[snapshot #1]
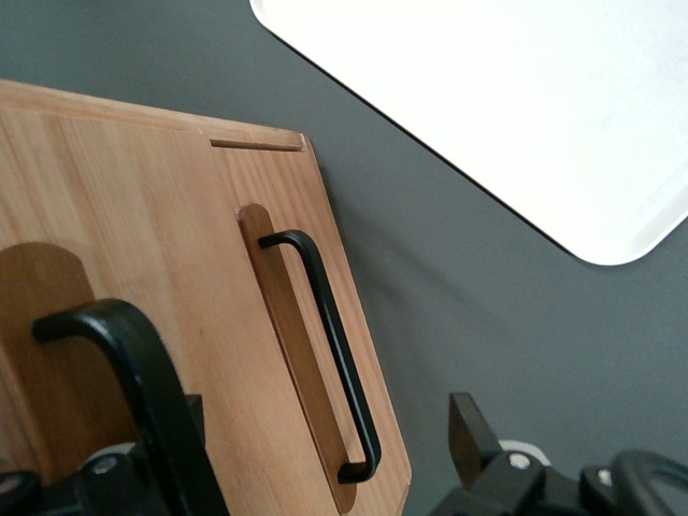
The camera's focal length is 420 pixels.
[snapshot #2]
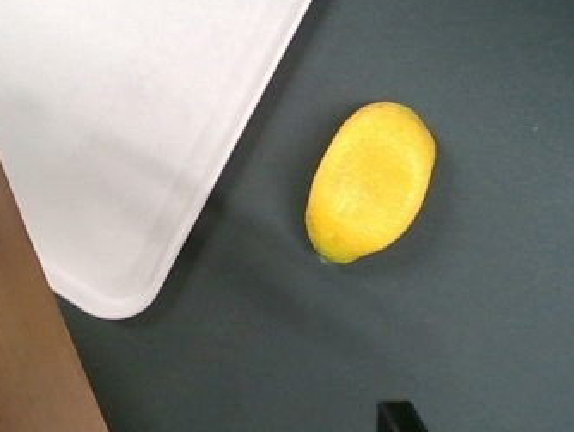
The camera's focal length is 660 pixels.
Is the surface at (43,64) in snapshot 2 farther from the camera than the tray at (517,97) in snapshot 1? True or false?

true

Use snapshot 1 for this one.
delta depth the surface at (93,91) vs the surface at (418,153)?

approx. 11 cm

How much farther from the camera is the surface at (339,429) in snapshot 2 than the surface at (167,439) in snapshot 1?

28 cm

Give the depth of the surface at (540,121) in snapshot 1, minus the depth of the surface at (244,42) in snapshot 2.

-6 cm

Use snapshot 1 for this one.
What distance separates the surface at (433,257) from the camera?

approx. 35 cm

